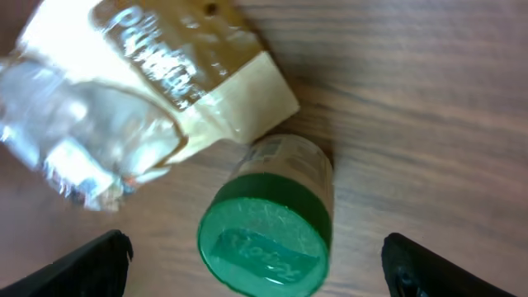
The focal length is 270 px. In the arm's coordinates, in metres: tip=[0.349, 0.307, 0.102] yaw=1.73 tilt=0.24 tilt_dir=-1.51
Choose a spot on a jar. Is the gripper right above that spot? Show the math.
Jar: at (268, 223)
Where the gripper would land: (273, 209)
Gap right in the image ≈ -0.002 m
Gap up in the image ≈ -0.007 m
Image right, in the arm's axes = (cos(yaw), sin(yaw)) = (cos(1.73), sin(1.73)) = (-0.159, 0.987)
Image up, in the arm's axes = (-sin(yaw), cos(yaw)) = (-0.987, -0.159)
Move = gap right · image right + gap up · image up = -0.002 · (-0.159, 0.987) + (-0.007) · (-0.987, -0.159) = (0.007, -0.001) m
Goal = tip + move = (0.349, 0.307) + (0.007, -0.001) = (0.356, 0.306) m
Distance to move = √(0.007² + (-0.001)²) = 0.007 m
Lined up (within 0.02 m)? 0.007 < 0.02, so yes
